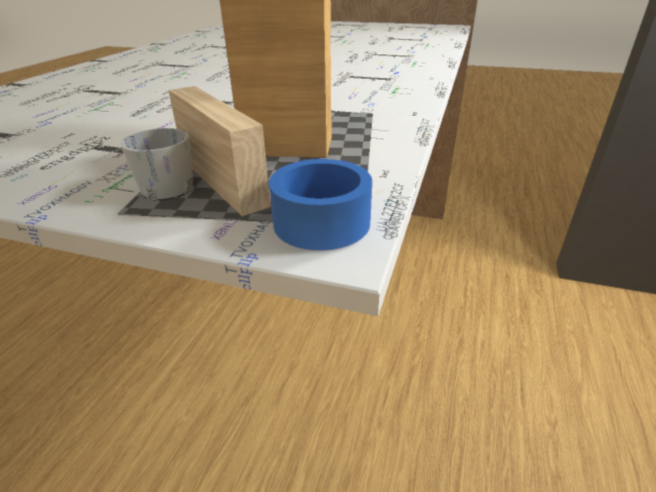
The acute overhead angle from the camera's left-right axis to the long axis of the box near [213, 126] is 55 deg.
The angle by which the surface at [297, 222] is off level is 90 deg.
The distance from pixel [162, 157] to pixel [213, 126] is 6.7 cm.
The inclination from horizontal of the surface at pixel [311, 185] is 90 deg.
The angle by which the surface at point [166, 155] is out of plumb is 3 deg.
